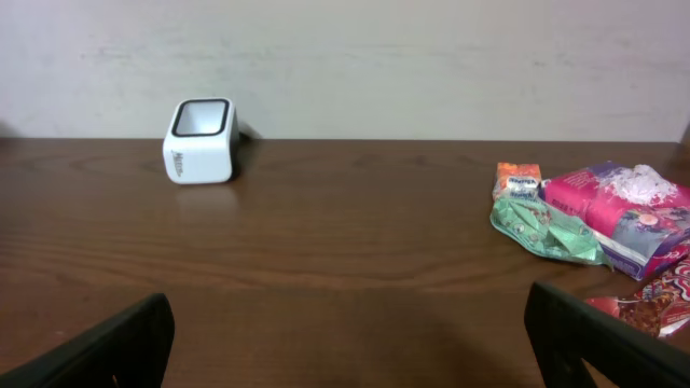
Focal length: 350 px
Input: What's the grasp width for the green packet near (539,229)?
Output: Roughly 4.7cm
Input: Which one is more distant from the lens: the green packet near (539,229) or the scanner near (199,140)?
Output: The scanner
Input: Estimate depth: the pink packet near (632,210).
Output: Roughly 32.9cm
